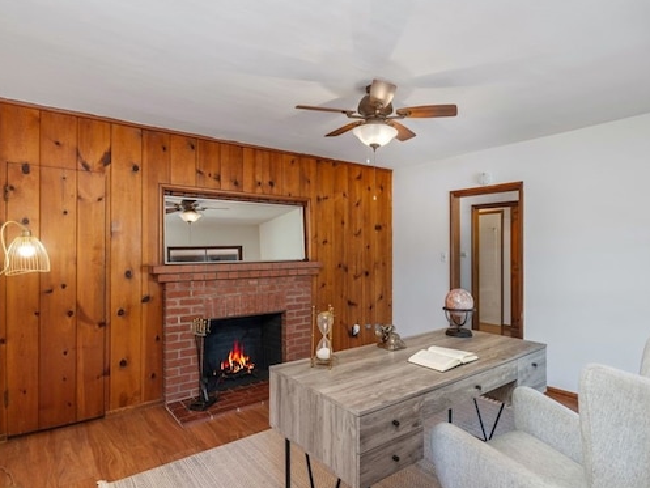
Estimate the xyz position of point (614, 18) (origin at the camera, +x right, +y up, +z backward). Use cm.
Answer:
(135, 105, -166)

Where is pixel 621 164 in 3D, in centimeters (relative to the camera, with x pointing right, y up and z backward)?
(246, 66, -291)

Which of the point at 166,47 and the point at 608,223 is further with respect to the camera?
the point at 608,223

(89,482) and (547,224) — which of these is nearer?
(89,482)

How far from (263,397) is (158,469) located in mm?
1174

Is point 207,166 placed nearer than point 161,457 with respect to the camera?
No

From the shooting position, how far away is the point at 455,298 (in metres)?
2.35

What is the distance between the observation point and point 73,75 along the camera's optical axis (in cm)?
249

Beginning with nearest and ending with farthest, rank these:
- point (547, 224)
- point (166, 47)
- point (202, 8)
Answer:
point (202, 8) < point (166, 47) < point (547, 224)

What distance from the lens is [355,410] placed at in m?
1.38

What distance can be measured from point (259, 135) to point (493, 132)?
216 centimetres

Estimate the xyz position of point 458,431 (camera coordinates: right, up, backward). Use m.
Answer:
(0.54, -0.75, -1.46)

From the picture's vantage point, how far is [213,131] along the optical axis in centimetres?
352

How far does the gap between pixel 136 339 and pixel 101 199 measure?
1191 millimetres

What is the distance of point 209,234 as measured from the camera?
371 centimetres

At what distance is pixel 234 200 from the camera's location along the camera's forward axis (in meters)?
3.87

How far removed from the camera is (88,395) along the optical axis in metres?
3.16

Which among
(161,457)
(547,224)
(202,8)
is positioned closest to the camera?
(202,8)

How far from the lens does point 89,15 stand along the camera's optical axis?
185 cm

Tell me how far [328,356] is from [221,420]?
171 cm

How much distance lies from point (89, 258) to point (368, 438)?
2.77 meters

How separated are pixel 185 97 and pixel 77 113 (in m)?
0.99

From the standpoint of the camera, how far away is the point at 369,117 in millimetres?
2437
